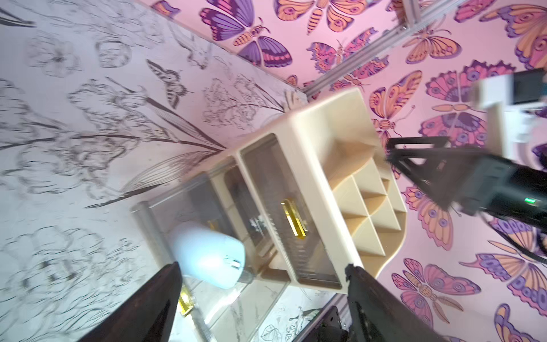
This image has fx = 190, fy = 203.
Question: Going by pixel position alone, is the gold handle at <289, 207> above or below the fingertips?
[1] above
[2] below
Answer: [1]

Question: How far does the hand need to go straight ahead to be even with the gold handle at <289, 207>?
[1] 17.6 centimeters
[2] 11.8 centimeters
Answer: [2]

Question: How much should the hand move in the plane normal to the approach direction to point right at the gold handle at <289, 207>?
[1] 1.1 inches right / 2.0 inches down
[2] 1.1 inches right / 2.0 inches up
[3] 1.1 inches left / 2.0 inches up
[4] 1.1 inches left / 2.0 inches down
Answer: [1]

